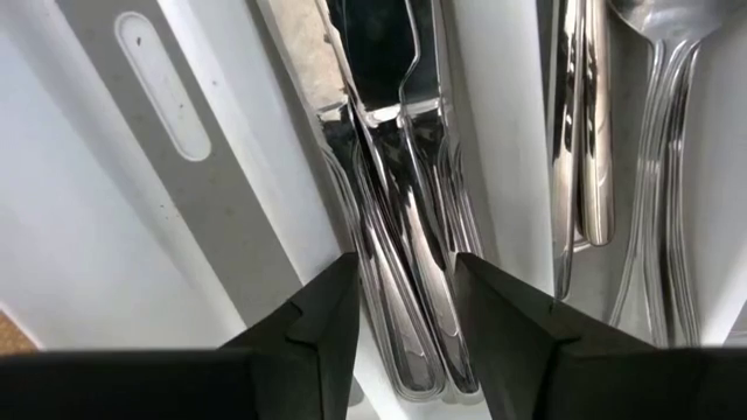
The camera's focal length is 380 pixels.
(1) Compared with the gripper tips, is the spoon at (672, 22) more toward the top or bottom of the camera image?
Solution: top
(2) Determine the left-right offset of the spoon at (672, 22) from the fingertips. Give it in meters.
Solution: right 0.060 meters
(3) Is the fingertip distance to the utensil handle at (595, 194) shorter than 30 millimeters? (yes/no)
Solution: no
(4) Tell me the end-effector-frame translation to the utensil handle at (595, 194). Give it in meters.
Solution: right 0.055 meters; up 0.022 meters; forward 0.011 meters
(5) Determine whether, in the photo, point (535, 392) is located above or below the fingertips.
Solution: below
